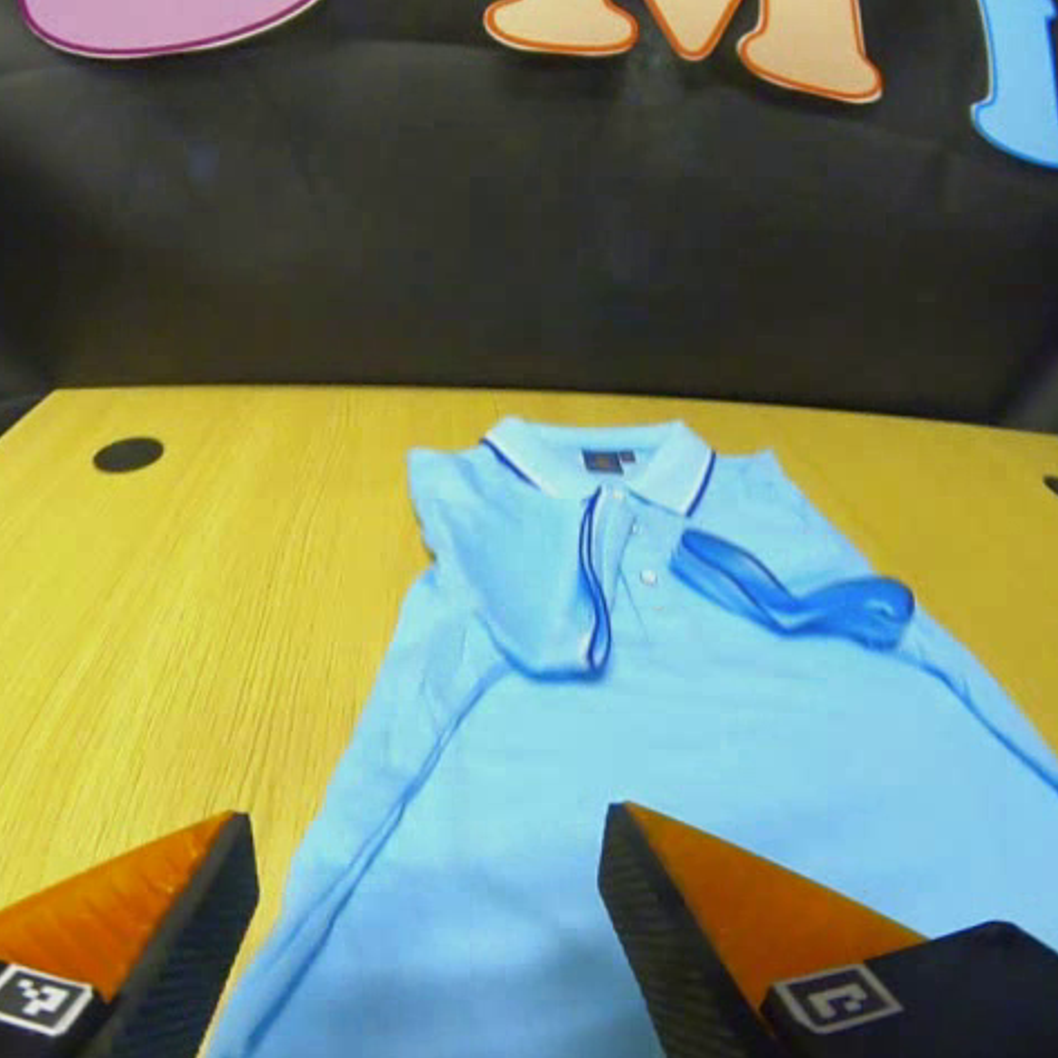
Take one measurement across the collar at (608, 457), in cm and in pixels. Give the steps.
True span ≈ 16.7 cm
Edges: (483, 441), (709, 471)
Span in the image = √((709 − 483)² + (471 − 441)²) = 228 px
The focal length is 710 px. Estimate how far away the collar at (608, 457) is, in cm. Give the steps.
Depth = focal length × true span ÷ span in the image = 710 × 16.7 ÷ 228 = 52.0 cm
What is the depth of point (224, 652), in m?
0.310
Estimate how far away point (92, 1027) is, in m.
0.059
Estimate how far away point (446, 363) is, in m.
0.589
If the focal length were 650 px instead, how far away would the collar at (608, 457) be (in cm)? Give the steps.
Depth = focal length × true span ÷ span in the image = 650 × 16.7 ÷ 228 = 47.6 cm
